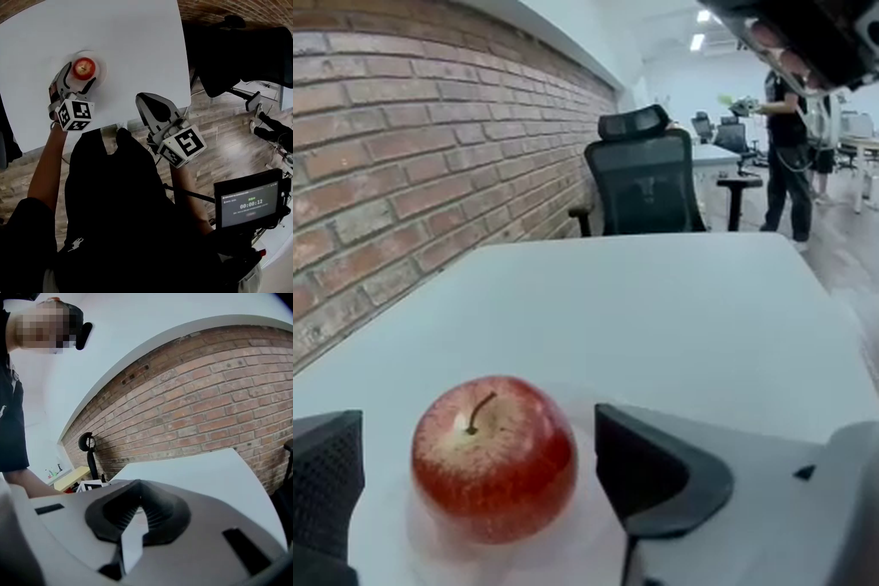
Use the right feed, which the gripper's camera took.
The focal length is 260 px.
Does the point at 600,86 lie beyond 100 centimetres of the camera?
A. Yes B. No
A. Yes
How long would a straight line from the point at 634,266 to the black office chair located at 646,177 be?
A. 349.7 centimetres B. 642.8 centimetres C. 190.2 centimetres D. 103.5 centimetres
D. 103.5 centimetres
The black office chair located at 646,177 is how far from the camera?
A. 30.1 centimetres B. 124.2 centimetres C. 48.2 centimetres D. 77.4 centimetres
B. 124.2 centimetres
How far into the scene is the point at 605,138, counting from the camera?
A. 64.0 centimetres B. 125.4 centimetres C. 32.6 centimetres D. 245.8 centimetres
B. 125.4 centimetres
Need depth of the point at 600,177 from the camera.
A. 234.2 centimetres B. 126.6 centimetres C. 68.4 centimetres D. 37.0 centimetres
B. 126.6 centimetres
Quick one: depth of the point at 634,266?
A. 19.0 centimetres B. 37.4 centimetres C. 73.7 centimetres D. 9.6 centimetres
B. 37.4 centimetres
